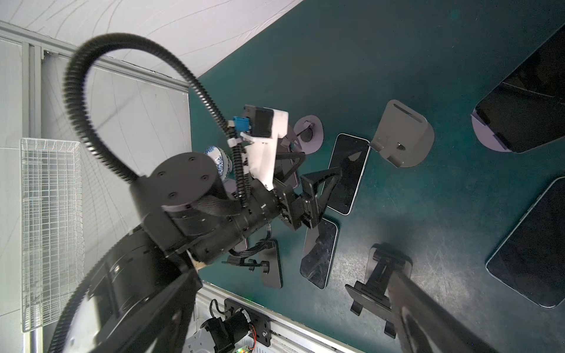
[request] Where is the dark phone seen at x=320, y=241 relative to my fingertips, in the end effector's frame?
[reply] 6.8 cm to the right, then 24.0 cm down, then 26.9 cm forward
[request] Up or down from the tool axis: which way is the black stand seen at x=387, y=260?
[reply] down
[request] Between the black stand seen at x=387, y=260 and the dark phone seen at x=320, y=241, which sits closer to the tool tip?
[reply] the black stand
